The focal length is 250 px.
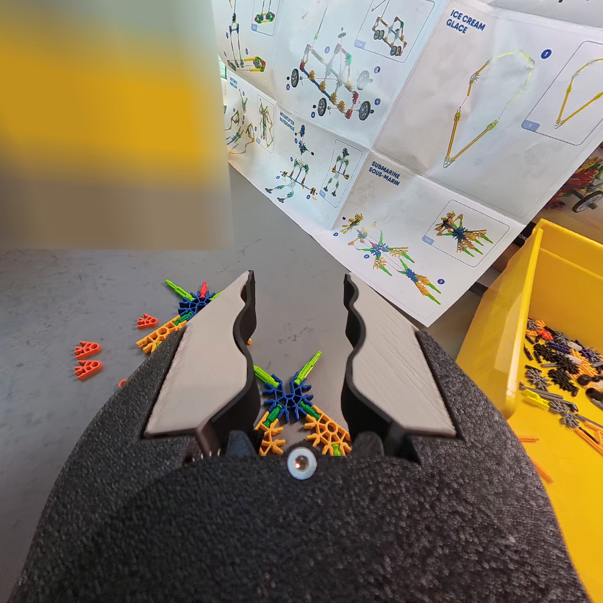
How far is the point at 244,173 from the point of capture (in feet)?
1.42

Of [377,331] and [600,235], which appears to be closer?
[377,331]

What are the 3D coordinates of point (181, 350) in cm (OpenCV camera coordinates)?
(-4.0, 1.6, 8.4)

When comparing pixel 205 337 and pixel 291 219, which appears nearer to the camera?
pixel 205 337

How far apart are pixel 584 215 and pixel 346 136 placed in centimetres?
29.3

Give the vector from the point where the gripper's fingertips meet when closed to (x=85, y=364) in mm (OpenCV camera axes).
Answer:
(-147, 57, 20)

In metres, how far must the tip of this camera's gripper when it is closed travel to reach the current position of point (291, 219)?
0.24

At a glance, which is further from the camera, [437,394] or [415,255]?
[415,255]

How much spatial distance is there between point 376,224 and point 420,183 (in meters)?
0.07

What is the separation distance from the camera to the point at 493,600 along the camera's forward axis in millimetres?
37

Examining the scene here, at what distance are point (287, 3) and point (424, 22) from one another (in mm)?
173

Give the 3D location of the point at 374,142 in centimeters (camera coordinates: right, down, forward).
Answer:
(8.6, -18.8, 29.8)

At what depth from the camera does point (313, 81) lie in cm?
31.8

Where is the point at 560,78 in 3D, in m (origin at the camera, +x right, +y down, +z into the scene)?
(0.226, -0.195, 0.221)

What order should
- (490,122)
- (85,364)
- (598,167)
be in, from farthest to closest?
(598,167)
(490,122)
(85,364)

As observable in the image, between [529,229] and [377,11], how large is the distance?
1.036 ft

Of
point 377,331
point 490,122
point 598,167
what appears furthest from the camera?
point 598,167

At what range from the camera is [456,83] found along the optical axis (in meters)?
0.26

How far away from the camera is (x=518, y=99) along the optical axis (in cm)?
23.8

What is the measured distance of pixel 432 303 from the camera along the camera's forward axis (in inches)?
10.43

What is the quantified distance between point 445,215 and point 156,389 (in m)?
0.32

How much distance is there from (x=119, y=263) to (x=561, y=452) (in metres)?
0.41

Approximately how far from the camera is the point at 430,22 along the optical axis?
0.25 meters

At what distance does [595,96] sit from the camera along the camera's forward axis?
0.21 m

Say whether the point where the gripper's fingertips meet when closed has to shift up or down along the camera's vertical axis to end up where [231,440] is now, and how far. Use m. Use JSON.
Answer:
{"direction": "down", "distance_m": 0.047}

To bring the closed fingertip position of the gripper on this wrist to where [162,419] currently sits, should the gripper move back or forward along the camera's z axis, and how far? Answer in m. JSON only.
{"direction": "back", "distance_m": 0.089}

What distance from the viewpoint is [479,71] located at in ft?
0.81
